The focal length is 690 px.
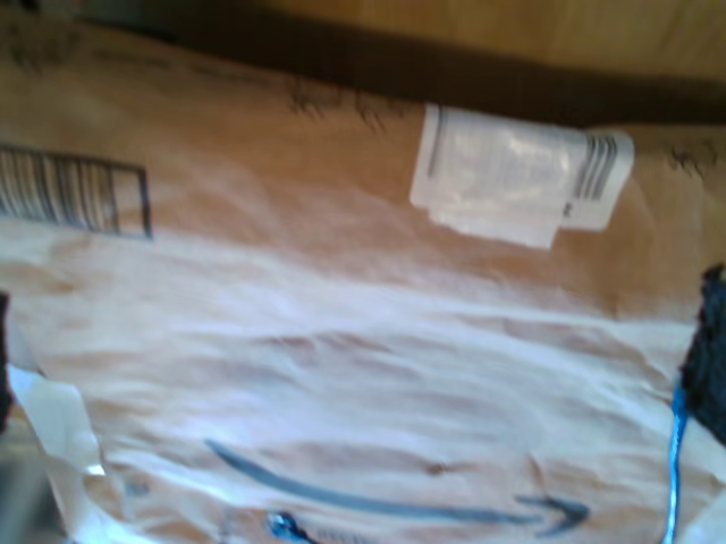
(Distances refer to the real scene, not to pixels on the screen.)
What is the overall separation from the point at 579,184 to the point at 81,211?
190 millimetres

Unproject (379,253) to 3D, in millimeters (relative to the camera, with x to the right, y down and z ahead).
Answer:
(8, -9, 273)

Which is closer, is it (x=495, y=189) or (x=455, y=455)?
(x=495, y=189)

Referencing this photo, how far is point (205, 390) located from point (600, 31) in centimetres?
28.9

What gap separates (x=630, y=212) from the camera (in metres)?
0.256

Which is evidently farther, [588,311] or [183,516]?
[183,516]

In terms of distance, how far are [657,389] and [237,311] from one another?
213mm

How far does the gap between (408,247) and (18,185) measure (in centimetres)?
15.1

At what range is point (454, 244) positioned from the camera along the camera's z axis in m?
0.267

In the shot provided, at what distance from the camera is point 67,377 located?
42.9cm

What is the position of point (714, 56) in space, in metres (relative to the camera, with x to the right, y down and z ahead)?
(0.148, -0.093, 0.292)

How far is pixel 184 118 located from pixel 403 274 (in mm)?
104

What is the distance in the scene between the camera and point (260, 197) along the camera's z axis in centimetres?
25.8

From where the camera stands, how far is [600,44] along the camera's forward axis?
0.295 metres

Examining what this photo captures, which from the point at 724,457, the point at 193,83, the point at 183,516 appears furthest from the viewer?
the point at 183,516

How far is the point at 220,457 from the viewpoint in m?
0.485

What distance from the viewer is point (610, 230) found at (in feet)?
0.854

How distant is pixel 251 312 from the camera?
13.05 inches

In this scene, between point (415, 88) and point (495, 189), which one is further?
point (415, 88)

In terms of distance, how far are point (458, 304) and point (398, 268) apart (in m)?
0.035

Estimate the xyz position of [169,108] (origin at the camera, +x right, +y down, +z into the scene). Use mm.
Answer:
(-67, -59, 243)

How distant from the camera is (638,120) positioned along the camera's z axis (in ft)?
1.044

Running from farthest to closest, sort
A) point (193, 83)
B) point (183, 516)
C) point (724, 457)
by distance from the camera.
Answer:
point (183, 516) → point (724, 457) → point (193, 83)
